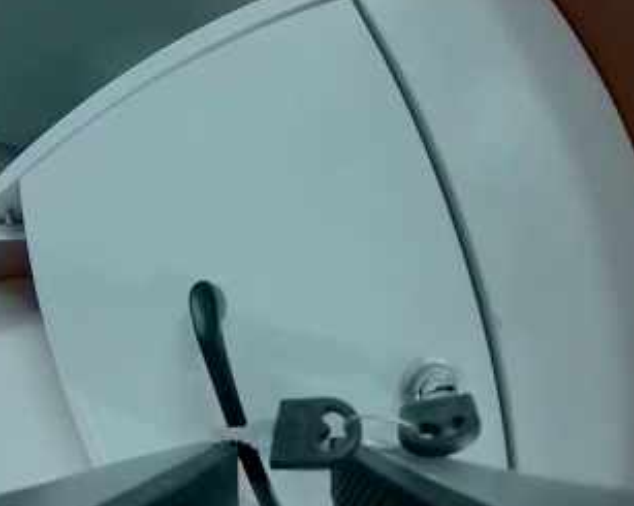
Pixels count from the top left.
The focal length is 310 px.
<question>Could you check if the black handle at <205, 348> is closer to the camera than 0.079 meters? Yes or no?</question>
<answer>No</answer>
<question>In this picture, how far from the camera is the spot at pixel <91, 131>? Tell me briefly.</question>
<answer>Seen from the camera, the spot at pixel <91, 131> lies at a depth of 0.112 meters.</answer>
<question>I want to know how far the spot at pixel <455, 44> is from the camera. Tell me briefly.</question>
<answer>Along the camera's viewing axis, the spot at pixel <455, 44> is 0.093 meters out.</answer>
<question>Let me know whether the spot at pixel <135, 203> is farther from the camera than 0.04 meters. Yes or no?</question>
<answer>Yes</answer>
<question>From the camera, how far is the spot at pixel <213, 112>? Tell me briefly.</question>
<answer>The distance between the lens and the spot at pixel <213, 112> is 0.104 meters.</answer>
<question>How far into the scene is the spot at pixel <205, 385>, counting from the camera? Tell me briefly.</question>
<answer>Measured from the camera, the spot at pixel <205, 385> is 0.100 meters away.</answer>
